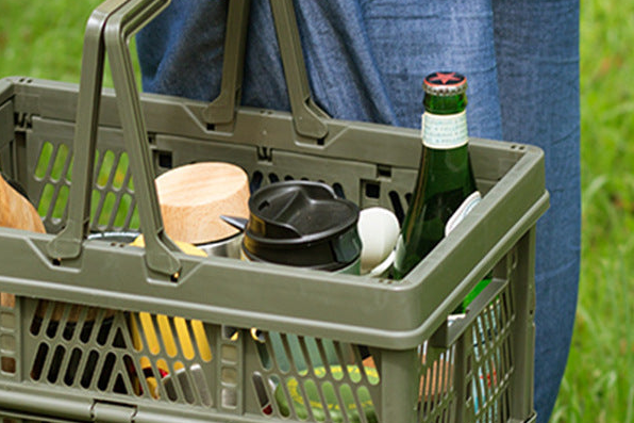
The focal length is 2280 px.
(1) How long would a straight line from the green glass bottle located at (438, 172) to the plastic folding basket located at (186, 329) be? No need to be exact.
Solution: Roughly 0.2 m
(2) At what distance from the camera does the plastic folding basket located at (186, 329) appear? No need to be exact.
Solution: Roughly 1.5 m
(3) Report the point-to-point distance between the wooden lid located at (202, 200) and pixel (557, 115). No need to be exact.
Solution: Roughly 0.4 m
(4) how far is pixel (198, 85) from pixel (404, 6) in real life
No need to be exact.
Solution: Roughly 0.2 m
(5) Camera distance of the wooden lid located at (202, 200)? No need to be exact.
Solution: Roughly 1.6 m
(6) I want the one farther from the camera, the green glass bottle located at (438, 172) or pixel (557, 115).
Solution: Pixel (557, 115)
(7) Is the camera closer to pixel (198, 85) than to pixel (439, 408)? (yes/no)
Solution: No
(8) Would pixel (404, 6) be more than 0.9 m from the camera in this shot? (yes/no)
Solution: Yes
